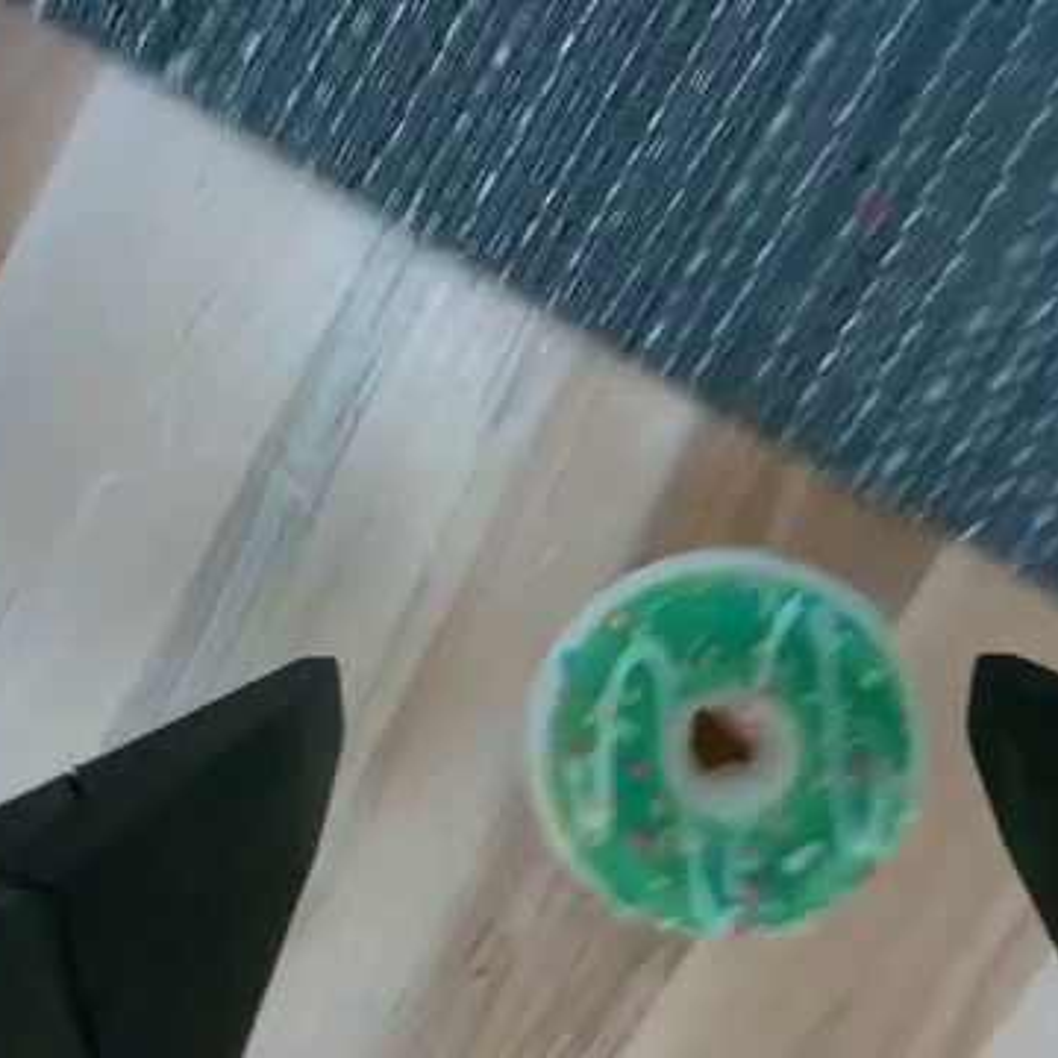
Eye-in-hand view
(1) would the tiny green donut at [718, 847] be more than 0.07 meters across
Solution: No.
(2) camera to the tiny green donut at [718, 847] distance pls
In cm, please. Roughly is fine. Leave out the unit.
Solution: 11
